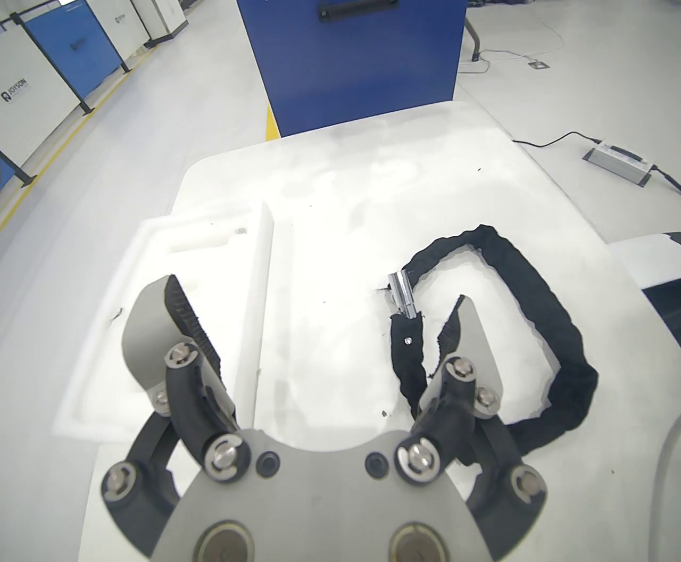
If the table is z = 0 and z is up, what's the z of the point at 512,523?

6.8 inches

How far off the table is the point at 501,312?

0.0 inches

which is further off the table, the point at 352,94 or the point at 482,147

the point at 352,94

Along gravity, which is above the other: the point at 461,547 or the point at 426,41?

the point at 461,547

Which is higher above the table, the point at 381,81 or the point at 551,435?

the point at 381,81

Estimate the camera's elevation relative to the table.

10.1 inches

